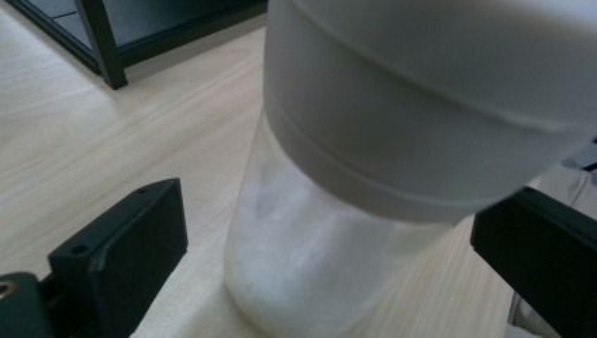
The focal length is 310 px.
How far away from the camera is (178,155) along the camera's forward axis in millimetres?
226

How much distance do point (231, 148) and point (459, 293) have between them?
187mm

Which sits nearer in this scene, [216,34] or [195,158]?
[195,158]

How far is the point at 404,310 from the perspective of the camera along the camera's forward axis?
17.8 centimetres

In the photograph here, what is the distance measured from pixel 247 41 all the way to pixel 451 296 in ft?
0.994

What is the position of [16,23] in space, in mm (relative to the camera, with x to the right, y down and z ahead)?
(-260, -134, 280)

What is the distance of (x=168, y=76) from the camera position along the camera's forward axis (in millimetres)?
275

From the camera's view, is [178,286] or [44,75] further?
[44,75]

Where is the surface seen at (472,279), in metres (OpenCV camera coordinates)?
(0.113, 0.072, 0.198)

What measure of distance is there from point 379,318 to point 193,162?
161 mm

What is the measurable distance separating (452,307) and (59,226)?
0.792 feet

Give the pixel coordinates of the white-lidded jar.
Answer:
(331, 238)

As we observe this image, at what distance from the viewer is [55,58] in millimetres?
264

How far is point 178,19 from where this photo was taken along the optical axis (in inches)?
11.90

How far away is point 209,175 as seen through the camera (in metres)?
0.221

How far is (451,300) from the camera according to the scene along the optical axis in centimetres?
18.7

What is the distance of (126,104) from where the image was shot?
247mm
